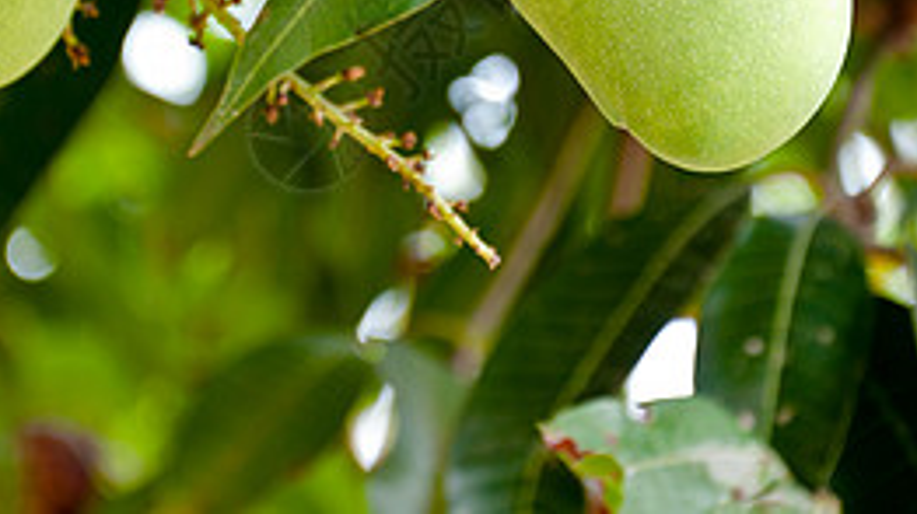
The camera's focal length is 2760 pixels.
Depth estimate for the thin twig at <299, 82>, please. Measure in metres.
0.597 m.
Can you tell if the long narrow leaf at <789, 337> is more than 2 m away from the camera?
No.
Who's closer to the camera, pixel <568, 194> or pixel <596, 29>?
Pixel <596, 29>.
In this picture, how far from the camera is pixel <841, 257>, in metres?
0.842 m.
what is distance of pixel <666, 64> to the camera
Measure in metres.
0.557 m.
how far is it pixel <568, 194> to the long narrow leaf at <789, 337>
Measure in metres.
0.254 m.
